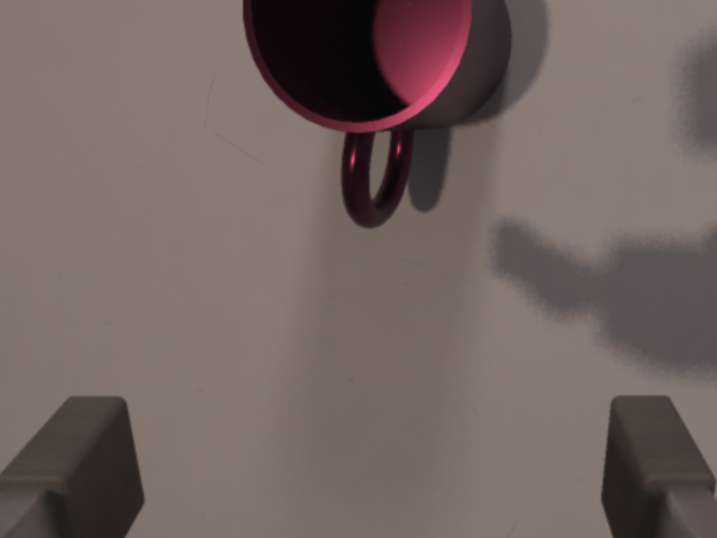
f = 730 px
Straight-line distance, the mug @ [376, 51] to the spot at pixel [424, 499], in cm? Roughly is fine. Answer: 21 cm
Is the mug @ [376, 51] further away from the camera than the spot at pixel [61, 91]? (yes/no) Answer: no
Compare the depth of the spot at pixel [178, 16] and the spot at pixel [641, 185]. Which is farther? Answer: the spot at pixel [178, 16]
